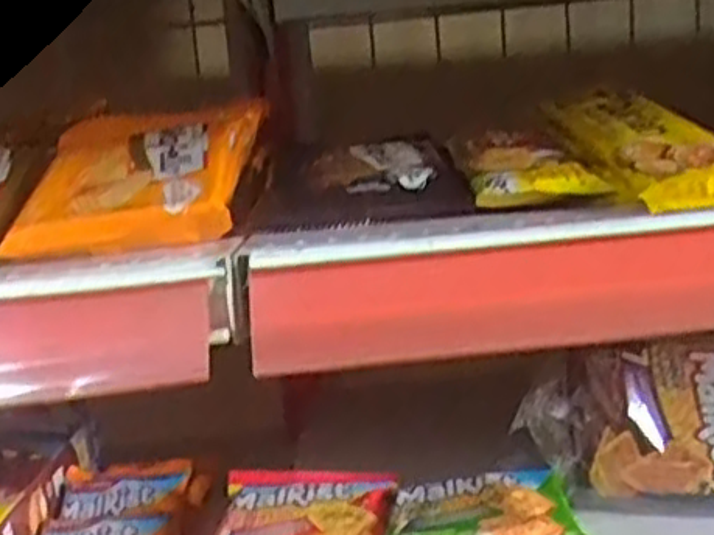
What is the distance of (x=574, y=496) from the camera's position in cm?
43.6

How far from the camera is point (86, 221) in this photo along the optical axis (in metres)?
0.401

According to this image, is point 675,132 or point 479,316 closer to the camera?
point 479,316

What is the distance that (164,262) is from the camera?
365 mm

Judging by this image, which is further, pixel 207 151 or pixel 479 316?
pixel 207 151

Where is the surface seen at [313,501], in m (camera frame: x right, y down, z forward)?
(-0.021, 0.111, 0.434)

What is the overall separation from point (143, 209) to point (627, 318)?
0.681 feet

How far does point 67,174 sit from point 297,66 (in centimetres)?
28.4

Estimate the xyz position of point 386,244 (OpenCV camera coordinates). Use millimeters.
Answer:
(11, -9, 354)

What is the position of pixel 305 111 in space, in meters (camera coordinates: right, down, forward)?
(-0.039, -0.119, 0.697)

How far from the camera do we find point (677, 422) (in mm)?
416

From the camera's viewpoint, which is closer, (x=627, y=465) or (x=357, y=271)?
(x=357, y=271)

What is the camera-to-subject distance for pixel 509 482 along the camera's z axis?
42.9 cm

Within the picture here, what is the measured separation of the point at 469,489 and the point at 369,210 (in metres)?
0.137

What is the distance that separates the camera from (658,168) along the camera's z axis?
1.268 feet

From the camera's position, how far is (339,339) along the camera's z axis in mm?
333

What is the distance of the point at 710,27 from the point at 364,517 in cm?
48.3

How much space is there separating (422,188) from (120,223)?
137 mm

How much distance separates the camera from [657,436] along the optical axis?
0.417m

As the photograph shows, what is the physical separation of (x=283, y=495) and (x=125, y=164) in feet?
0.584

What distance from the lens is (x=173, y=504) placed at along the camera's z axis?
1.647ft

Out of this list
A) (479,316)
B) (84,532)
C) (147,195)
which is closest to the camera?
(479,316)

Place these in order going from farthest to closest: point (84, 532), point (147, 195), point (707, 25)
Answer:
point (707, 25) → point (84, 532) → point (147, 195)
